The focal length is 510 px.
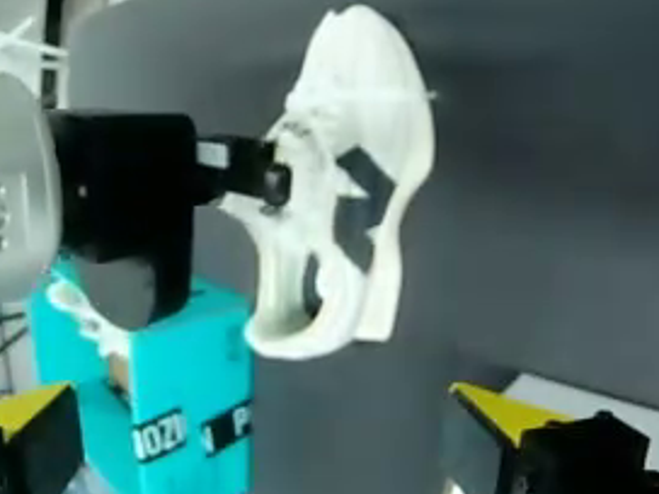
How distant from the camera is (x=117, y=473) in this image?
62.8 cm

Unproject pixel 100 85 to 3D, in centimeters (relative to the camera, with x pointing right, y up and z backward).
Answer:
(-39.2, 27.5, -78.7)

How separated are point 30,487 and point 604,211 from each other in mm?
347

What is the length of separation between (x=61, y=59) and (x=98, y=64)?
8.146ft

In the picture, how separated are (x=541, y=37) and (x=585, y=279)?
0.173 m

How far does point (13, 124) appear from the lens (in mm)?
145

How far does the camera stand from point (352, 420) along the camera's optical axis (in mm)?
500

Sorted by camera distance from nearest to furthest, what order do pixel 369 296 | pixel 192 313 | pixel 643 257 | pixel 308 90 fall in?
pixel 643 257 → pixel 308 90 → pixel 369 296 → pixel 192 313

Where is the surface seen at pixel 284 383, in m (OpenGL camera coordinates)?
(-0.048, -0.155, -0.563)

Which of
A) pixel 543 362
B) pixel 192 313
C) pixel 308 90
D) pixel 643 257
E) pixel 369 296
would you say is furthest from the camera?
pixel 192 313

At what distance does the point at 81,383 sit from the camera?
2.742ft

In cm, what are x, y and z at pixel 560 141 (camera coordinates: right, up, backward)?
(16.4, 7.0, -32.9)

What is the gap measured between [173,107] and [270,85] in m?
0.193

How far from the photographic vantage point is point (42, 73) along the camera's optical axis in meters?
2.743

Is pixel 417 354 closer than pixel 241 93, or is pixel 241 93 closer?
pixel 417 354

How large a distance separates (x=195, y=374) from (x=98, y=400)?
39.3 cm

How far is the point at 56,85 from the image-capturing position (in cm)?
280.4

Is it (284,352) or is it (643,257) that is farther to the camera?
(284,352)

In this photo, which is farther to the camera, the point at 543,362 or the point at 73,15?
the point at 73,15

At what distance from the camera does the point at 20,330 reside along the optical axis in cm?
291.6

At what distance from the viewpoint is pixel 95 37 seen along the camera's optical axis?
2.580 ft

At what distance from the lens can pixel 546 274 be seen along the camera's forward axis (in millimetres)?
351

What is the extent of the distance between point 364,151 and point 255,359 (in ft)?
1.001
